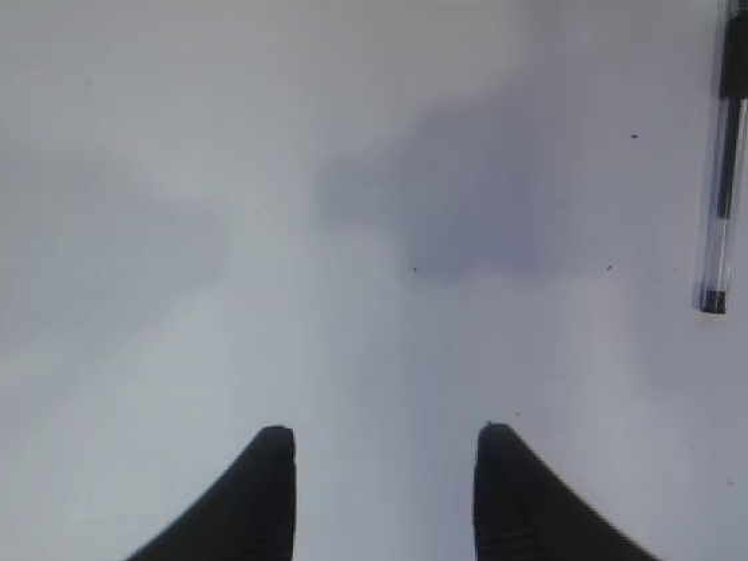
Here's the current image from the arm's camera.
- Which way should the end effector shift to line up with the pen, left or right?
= right
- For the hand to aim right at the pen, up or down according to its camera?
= up
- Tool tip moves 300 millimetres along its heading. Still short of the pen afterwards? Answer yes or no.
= no
